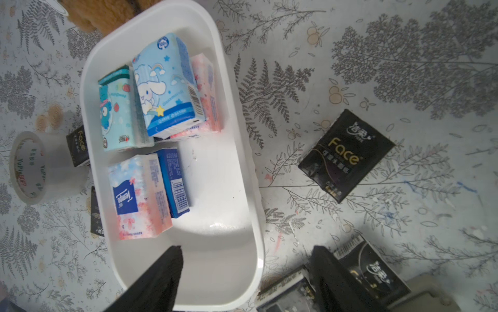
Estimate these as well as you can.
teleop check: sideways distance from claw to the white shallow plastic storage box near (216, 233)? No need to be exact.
0.04 m left
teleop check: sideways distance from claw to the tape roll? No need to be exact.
0.27 m left
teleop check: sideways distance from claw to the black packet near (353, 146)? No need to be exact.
0.09 m right
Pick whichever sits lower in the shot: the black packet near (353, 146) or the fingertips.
The fingertips
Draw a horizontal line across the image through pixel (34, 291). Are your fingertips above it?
Yep
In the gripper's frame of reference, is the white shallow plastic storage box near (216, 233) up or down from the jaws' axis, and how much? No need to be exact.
0.08 m down
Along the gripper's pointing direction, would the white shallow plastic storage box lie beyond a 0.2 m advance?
Nope
